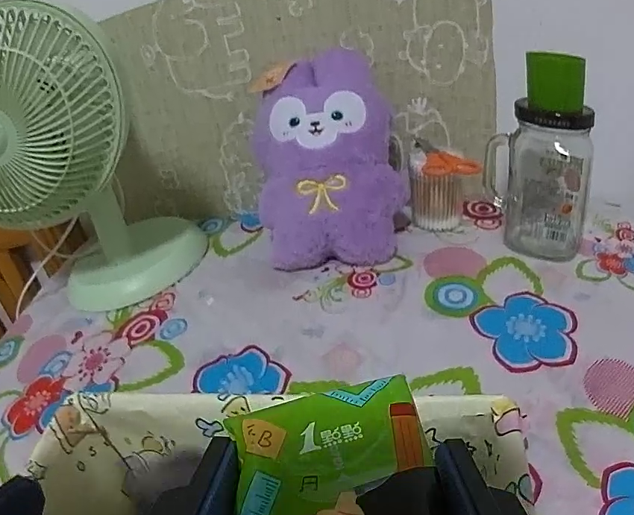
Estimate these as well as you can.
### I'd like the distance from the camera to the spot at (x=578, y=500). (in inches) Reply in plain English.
Approximately 7.5 inches.

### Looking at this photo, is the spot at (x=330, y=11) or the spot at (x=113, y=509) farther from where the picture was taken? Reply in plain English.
The spot at (x=330, y=11) is the more distant one.

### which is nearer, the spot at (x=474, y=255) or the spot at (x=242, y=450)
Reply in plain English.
The spot at (x=242, y=450), it seems.

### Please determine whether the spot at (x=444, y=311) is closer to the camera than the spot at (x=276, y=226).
Yes

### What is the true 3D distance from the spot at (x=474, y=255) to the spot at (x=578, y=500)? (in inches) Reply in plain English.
It comes to 10.0 inches.

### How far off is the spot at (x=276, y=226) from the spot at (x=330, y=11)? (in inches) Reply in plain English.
Roughly 9.4 inches in a straight line.

